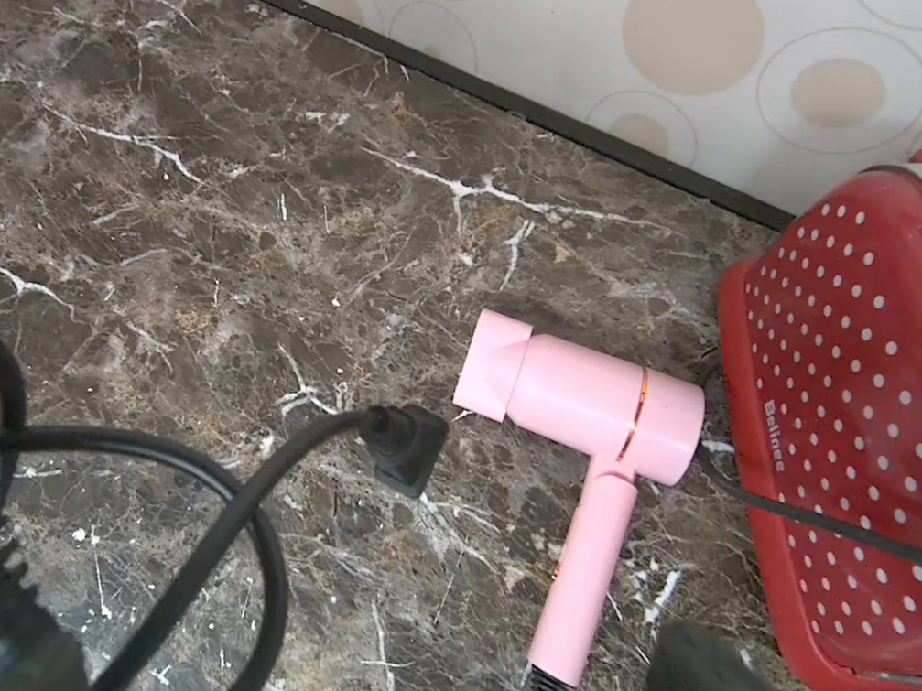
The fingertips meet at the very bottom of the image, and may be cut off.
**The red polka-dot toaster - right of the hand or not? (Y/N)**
Y

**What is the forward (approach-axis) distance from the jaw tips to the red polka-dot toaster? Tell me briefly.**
Close to 18.9 cm.

